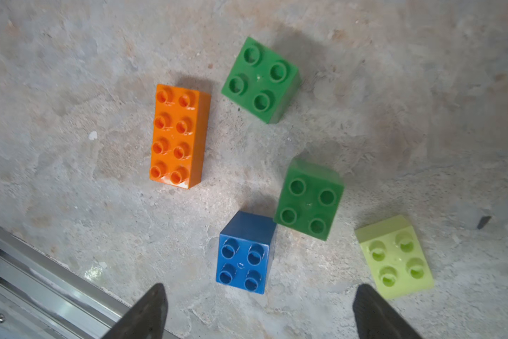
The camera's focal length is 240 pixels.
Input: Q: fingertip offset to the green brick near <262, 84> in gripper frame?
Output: left 0.0 inches, up 2.5 inches, forward 2.6 inches
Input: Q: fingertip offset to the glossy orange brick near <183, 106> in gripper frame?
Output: left 2.1 inches, up 1.8 inches, forward 3.5 inches
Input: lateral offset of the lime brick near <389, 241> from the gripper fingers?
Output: right 3.0 inches
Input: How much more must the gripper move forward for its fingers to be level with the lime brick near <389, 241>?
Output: roughly 1.8 inches
